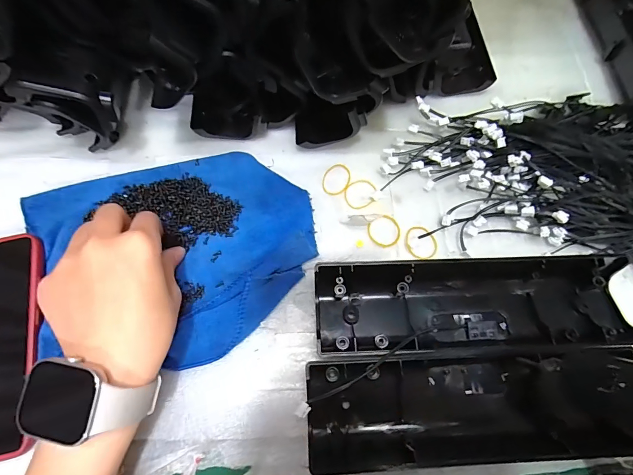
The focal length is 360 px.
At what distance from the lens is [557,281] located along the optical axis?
0.986ft

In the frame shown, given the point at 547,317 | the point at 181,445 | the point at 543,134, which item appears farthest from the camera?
the point at 543,134

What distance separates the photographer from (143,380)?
0.209 metres

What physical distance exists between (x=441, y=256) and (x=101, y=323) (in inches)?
10.28

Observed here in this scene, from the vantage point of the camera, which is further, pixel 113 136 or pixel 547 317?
pixel 113 136

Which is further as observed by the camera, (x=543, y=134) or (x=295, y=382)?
(x=543, y=134)

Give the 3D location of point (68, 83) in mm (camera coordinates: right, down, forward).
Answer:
(-179, -111, 257)

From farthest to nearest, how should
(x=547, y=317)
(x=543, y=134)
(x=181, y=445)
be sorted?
(x=543, y=134) → (x=547, y=317) → (x=181, y=445)

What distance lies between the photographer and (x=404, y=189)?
33.9 cm

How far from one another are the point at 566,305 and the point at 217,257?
0.292 meters

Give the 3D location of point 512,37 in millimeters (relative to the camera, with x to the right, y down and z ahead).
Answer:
(216, -221, 394)

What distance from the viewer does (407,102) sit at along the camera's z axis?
1.208ft

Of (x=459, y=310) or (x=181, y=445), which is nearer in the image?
(x=181, y=445)

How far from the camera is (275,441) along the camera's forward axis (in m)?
0.263

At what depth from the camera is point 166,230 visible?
30.5 centimetres

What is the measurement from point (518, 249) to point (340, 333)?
174 millimetres

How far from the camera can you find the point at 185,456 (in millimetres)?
260

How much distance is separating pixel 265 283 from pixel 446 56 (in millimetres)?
309

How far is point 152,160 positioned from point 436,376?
1.023 feet

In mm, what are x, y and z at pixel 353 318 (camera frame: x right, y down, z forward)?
(30, 65, 287)

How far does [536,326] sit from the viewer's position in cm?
29.0

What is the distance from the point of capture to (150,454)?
262 millimetres

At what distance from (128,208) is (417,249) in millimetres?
252
